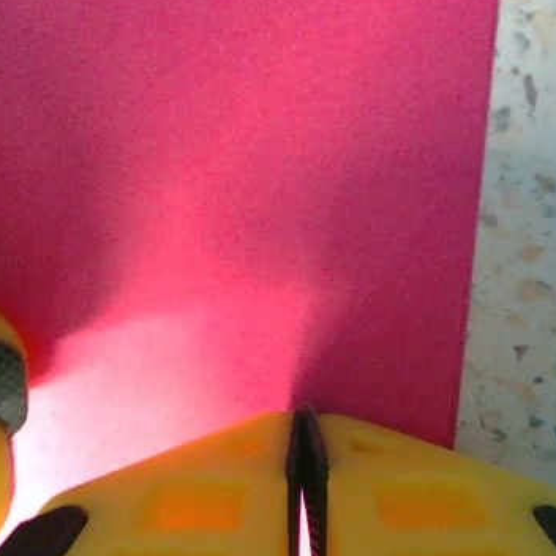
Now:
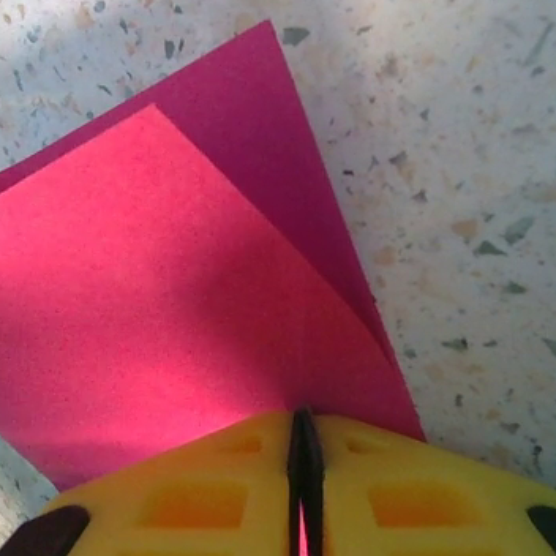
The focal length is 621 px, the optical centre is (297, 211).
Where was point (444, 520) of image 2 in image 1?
on the gripper
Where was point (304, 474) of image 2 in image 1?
on the gripper
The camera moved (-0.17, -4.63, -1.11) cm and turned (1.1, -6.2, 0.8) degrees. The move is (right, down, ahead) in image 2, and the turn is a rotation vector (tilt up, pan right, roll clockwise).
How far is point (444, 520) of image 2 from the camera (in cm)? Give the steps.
In image 1: it moves with the camera, so can't triangulate
Depth ~ 6.9 cm
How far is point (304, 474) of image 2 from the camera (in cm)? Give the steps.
In image 1: it moves with the camera, so can't triangulate
Depth ~ 7.8 cm
